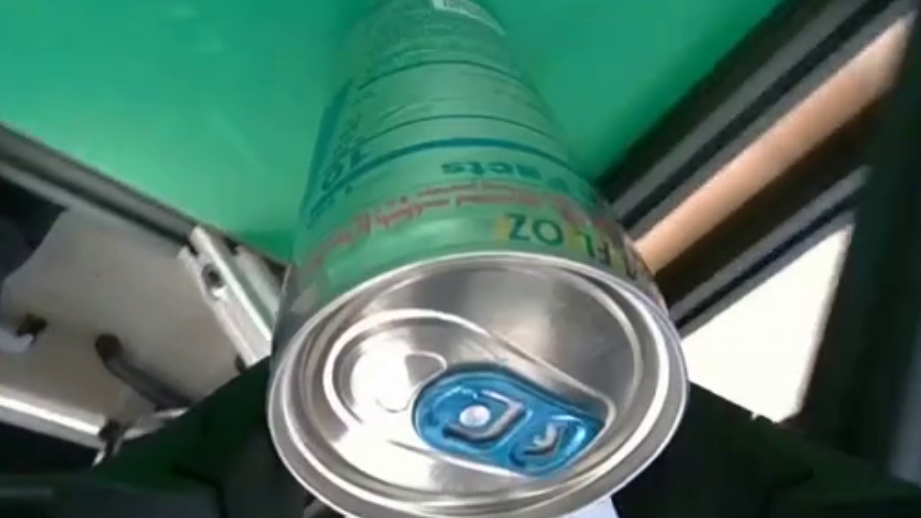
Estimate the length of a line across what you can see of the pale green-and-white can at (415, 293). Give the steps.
Real size ≈ 4.8 cm
Edge pixels: (269, 382), (590, 187)
Apparent size = √((590 - 269)² + (382 - 187)²) = 376 px
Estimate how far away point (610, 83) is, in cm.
19.6
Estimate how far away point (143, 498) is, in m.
0.048
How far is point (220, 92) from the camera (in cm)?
19.8
